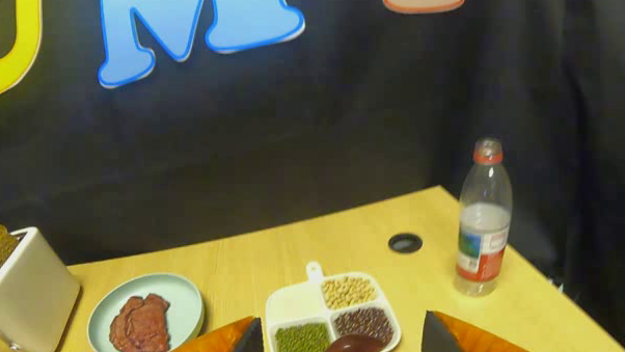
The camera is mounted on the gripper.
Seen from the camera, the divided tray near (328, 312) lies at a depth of 39.3 centimeters.
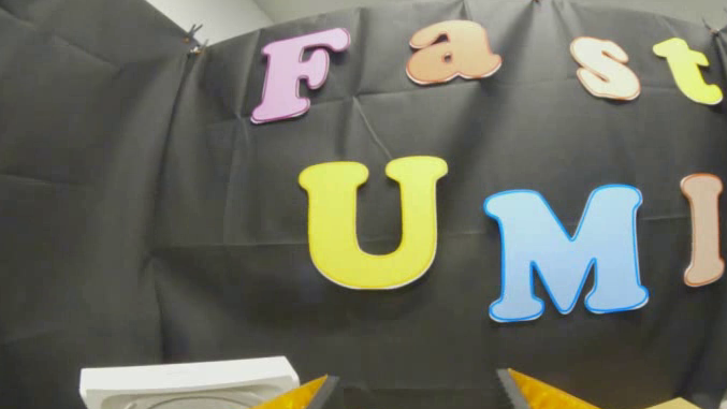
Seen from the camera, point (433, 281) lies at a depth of 68.8 centimeters.
